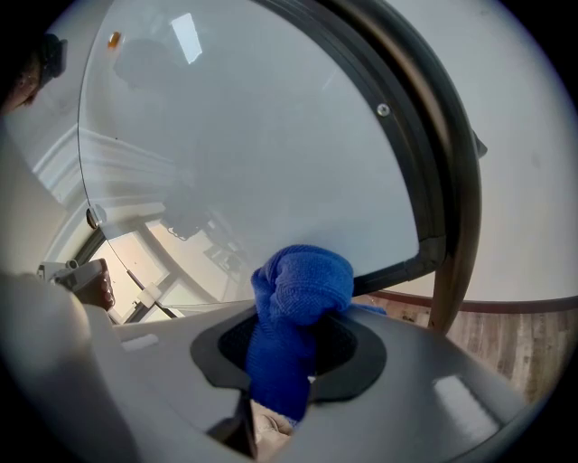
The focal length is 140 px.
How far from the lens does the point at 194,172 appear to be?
101 mm

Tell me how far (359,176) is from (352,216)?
0.025 meters

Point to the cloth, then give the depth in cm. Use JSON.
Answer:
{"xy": [302, 280], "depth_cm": 7.1}

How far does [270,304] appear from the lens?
0.078 meters

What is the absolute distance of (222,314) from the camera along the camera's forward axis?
0.232ft

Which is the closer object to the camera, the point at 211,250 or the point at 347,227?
the point at 347,227

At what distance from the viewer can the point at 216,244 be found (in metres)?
0.126

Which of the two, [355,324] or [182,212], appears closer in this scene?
[355,324]

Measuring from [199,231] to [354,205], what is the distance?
14.4 cm

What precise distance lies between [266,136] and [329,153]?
0.127 ft

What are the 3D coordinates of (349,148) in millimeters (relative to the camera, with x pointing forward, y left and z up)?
(65, -33, 44)

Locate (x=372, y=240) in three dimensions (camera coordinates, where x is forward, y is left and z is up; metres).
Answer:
(0.084, -0.057, -0.008)

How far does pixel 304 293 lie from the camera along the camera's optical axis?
6.9 centimetres

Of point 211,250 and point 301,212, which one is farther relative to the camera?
point 211,250

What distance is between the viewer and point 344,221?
0.280 feet

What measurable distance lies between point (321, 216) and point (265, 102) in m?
0.080

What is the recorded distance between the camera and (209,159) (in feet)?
0.290

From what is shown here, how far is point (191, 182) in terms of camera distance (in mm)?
94
